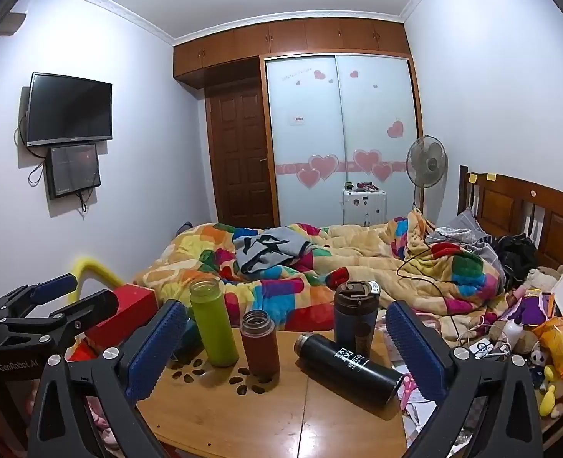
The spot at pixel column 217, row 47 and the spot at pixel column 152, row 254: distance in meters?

That's roughly 2.18 m.

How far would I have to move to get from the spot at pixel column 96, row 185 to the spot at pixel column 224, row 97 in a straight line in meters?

Estimated: 2.10 m.

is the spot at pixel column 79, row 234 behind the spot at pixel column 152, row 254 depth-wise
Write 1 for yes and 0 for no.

0

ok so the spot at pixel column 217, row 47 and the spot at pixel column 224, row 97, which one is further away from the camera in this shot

the spot at pixel column 224, row 97

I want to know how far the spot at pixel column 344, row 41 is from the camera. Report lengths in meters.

Maybe 1.75 m.

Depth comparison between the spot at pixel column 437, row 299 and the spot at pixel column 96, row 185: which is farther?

I think the spot at pixel column 96, row 185.

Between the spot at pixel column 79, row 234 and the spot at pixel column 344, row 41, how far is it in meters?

~2.73 m

